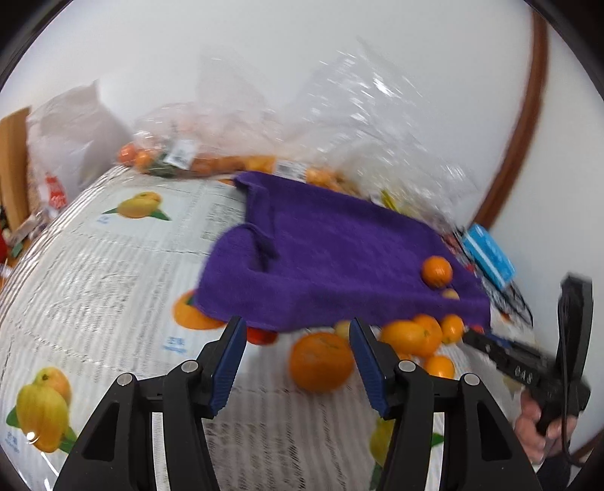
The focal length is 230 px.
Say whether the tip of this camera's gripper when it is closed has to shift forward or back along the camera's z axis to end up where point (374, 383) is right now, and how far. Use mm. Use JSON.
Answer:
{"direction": "back", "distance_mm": 55}

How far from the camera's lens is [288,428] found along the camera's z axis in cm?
11.5

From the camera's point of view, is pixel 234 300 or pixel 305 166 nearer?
pixel 234 300

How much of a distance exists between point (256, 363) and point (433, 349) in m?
0.15

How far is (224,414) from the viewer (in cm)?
11.0

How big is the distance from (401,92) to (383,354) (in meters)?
0.46

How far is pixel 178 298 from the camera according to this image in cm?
16.0

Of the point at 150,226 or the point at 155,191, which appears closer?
the point at 150,226

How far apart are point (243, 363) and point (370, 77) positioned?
12.72 inches

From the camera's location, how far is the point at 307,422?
121mm

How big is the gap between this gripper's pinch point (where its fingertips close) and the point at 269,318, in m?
0.04

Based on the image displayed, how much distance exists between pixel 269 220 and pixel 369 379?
0.20 metres

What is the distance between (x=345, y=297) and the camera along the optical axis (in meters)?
0.17

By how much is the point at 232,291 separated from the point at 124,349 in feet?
0.29

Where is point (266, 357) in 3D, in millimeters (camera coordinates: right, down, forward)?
(-22, 66, 150)

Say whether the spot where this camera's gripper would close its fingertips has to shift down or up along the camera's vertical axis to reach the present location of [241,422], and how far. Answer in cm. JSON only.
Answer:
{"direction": "down", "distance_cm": 5.8}

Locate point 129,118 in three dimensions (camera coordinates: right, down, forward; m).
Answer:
(-0.378, -0.322, 0.339)

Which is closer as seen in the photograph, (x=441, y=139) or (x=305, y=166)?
(x=305, y=166)

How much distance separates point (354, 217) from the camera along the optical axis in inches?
13.99

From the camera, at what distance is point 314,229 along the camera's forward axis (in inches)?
11.66

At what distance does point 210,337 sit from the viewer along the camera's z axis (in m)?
0.15

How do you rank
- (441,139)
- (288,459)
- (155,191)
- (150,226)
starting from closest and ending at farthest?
(288,459), (150,226), (155,191), (441,139)

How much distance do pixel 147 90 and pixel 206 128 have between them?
0.895ft

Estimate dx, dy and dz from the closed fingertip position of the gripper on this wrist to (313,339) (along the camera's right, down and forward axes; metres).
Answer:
(0.010, 0.014, 0.009)

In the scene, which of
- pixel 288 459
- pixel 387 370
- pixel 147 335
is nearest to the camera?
pixel 387 370

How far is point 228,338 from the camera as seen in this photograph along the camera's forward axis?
94 mm

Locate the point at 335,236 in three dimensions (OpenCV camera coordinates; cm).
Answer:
(4.9, -3.4, 30.0)
